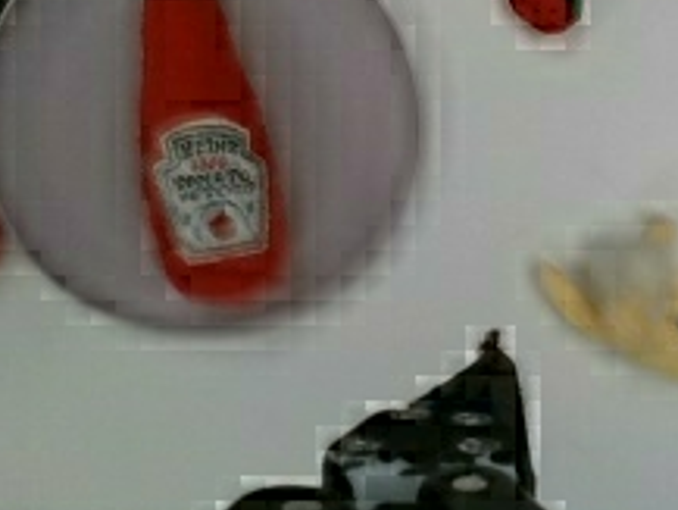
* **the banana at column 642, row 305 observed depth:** 565 mm
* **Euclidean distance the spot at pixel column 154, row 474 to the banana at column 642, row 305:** 308 mm
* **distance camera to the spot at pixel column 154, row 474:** 599 mm
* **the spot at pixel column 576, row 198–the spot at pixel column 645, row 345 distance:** 98 mm
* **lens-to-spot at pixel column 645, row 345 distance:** 565 mm
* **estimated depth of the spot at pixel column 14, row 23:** 571 mm
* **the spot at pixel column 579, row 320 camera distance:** 569 mm
